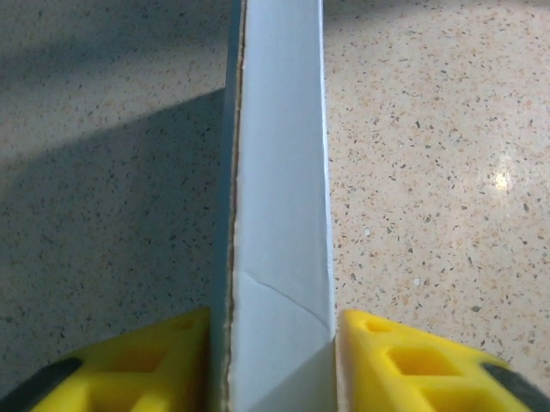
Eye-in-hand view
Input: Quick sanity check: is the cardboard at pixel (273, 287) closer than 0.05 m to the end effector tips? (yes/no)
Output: Yes.
